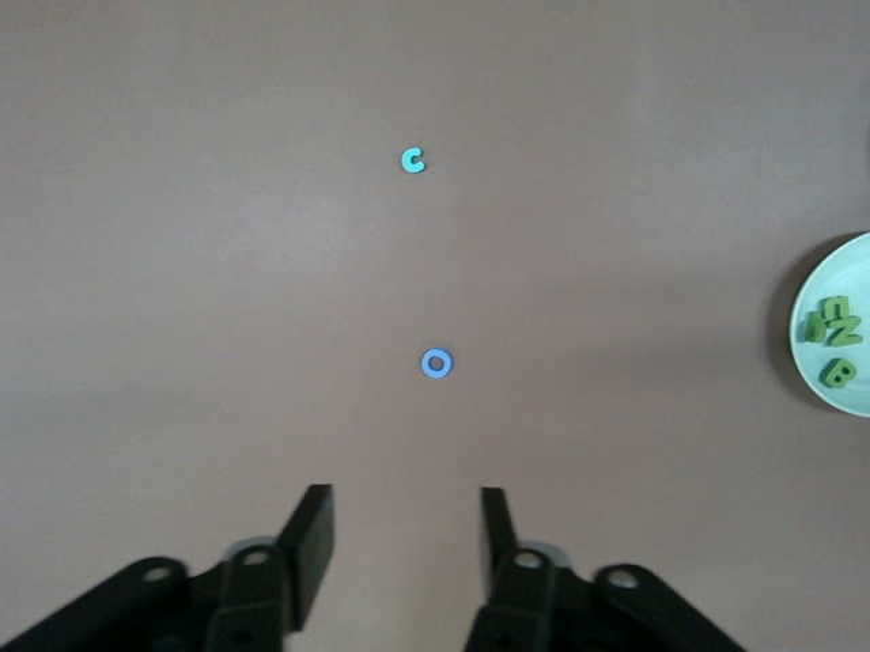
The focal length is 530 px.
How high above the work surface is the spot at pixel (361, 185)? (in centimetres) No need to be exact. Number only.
0
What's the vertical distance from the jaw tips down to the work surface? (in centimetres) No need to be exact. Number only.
43
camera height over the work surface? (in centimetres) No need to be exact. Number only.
58
